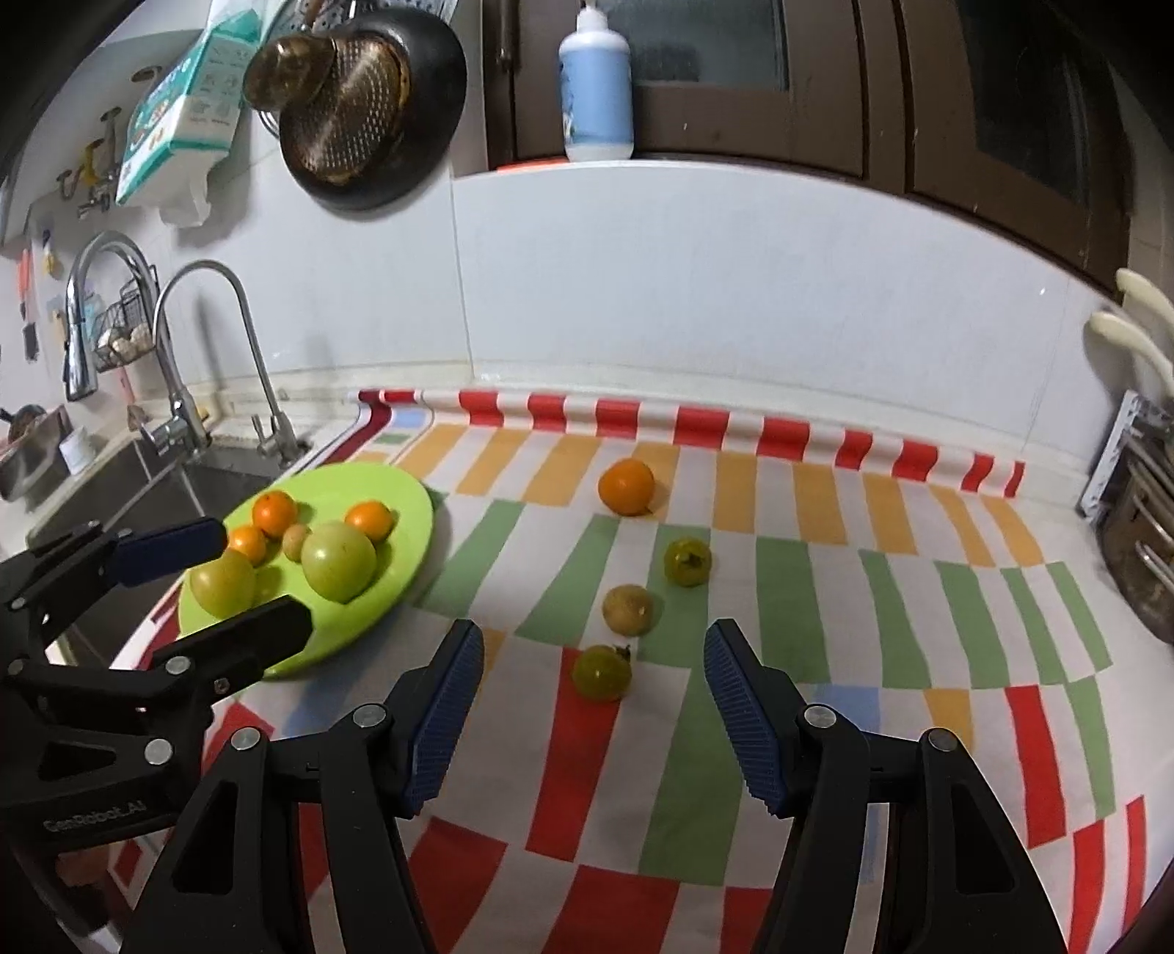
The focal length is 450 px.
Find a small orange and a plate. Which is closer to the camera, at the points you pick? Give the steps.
Small orange: pixel (625, 485), depth ≈ 30.5 cm
Plate: pixel (328, 492), depth ≈ 34.1 cm
Depths: 30.5 < 34.1
Closer to the camera: small orange
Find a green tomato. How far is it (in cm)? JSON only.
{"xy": [336, 551], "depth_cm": 23.5}
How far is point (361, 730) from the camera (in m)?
0.068
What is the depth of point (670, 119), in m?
0.295
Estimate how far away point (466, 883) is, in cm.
13.3
